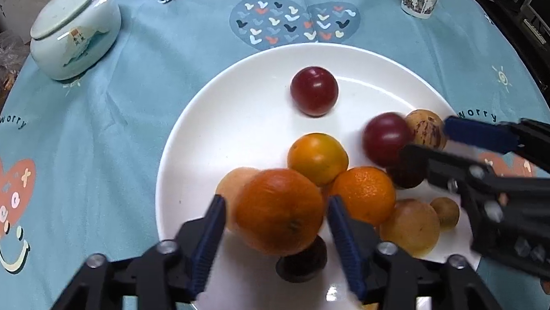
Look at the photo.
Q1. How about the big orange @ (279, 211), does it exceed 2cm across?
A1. yep

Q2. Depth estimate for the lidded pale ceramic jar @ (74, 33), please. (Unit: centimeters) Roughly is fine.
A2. 19cm from the camera.

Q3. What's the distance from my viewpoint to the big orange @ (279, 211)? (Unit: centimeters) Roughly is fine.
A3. About 10cm.

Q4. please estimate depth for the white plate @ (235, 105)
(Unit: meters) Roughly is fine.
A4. I'd estimate 0.20m.

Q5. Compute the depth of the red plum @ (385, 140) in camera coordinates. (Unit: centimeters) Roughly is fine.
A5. Somewhere near 15cm.

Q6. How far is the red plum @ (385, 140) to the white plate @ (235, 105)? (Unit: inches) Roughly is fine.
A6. ~5in

